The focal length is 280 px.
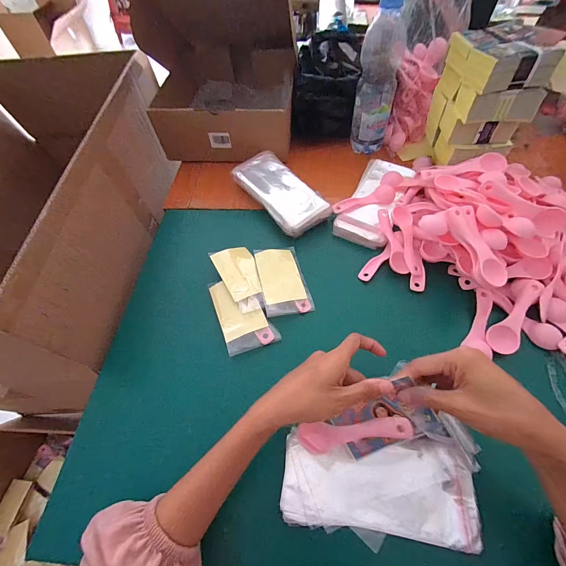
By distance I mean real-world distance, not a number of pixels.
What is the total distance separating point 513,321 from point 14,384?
967mm

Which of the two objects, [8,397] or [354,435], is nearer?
[354,435]

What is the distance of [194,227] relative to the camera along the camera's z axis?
48.9 centimetres

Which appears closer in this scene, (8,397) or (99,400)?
(99,400)

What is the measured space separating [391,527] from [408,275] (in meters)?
0.30

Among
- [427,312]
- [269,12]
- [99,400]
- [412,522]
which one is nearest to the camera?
[412,522]

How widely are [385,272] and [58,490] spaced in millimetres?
480

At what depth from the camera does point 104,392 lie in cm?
36.2

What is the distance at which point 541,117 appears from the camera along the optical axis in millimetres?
617

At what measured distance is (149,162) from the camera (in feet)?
1.81

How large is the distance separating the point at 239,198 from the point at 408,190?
304mm

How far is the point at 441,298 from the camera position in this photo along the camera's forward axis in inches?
16.01

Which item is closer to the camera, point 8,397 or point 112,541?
point 112,541

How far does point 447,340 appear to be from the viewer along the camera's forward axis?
1.265ft

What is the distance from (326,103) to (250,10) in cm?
28.2

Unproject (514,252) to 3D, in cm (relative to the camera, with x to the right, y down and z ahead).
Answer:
(32.0, -4.2, 39.2)

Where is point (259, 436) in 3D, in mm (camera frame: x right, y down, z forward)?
(-21, 136, 253)

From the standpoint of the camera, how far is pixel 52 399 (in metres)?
0.72

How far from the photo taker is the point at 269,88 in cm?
69.8

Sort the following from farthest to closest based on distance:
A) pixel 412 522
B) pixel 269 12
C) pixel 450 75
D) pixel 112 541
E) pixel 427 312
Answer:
pixel 269 12 > pixel 450 75 > pixel 427 312 > pixel 412 522 > pixel 112 541

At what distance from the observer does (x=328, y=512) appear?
0.28 metres

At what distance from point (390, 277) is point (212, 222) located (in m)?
0.31

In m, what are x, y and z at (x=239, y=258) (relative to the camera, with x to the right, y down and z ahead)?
(-0.067, -0.038, 0.435)
